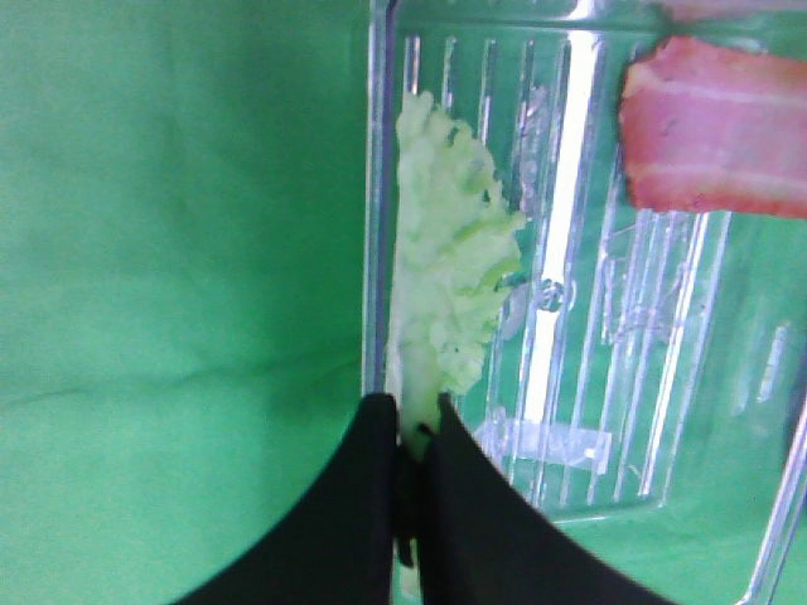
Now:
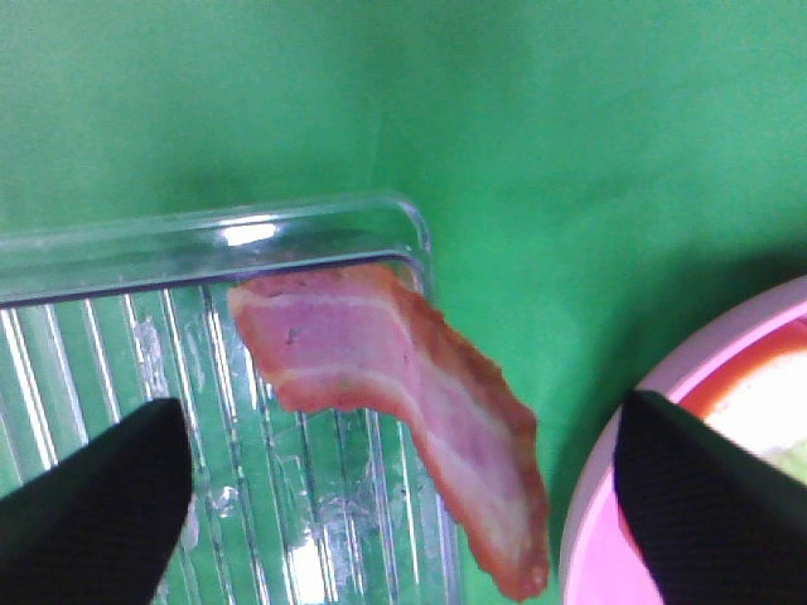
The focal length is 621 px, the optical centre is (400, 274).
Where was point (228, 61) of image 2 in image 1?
out of view
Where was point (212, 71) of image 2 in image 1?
out of view
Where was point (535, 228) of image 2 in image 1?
out of view
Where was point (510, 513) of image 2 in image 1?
out of view
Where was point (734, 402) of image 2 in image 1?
out of view
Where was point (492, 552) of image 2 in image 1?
out of view
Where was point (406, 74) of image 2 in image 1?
out of view
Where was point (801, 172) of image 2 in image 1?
out of view
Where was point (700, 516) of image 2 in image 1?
on the gripper
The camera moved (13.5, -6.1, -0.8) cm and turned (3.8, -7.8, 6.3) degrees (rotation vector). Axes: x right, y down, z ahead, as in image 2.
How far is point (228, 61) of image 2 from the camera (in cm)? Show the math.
In image 1: out of view, so can't triangulate
Depth by eye ≈ 17.1 cm
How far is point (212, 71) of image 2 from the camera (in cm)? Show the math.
In image 1: out of view, so can't triangulate
Depth by eye ≈ 17.2 cm
